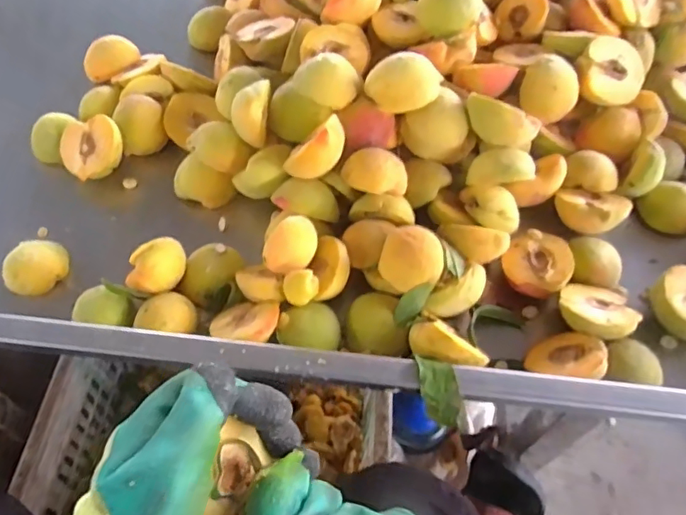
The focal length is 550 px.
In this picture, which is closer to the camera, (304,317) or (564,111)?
(304,317)

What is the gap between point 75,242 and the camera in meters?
0.53

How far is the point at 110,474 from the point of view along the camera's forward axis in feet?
0.73

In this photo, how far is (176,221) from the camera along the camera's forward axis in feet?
1.84

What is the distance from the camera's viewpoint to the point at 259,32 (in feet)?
2.03

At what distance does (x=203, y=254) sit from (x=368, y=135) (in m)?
0.19

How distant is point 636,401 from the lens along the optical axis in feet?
1.37

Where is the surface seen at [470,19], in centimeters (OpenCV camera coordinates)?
(13.0, -24.4, 57.2)

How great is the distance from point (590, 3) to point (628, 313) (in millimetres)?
364

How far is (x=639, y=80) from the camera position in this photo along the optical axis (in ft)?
1.92

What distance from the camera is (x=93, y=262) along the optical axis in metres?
0.52

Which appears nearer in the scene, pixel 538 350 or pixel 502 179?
pixel 538 350

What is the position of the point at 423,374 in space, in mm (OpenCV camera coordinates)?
(59, 86, 406)

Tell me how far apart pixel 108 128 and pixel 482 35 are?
0.41 meters

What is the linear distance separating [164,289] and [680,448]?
2.706ft

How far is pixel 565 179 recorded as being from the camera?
1.819 ft

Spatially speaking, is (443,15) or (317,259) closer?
(317,259)

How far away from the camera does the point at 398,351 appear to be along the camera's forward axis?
1.512ft

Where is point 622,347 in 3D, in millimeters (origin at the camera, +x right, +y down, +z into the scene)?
(228, 73, 461)

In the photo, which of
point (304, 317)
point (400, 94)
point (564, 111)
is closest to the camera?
point (304, 317)

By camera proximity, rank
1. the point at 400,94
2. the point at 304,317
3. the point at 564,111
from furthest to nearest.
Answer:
the point at 564,111
the point at 400,94
the point at 304,317

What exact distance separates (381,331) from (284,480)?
0.21m

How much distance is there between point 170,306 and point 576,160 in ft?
1.35
